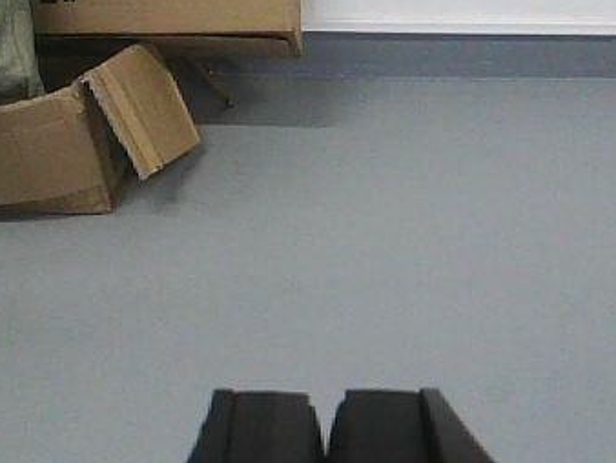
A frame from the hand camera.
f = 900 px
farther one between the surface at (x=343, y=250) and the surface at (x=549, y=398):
The surface at (x=343, y=250)
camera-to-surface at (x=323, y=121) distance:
195 centimeters
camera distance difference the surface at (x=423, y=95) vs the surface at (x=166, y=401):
69 centimeters
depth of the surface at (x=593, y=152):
182 centimeters
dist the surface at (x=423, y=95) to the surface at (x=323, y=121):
25 centimeters
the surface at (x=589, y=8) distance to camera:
198 centimeters
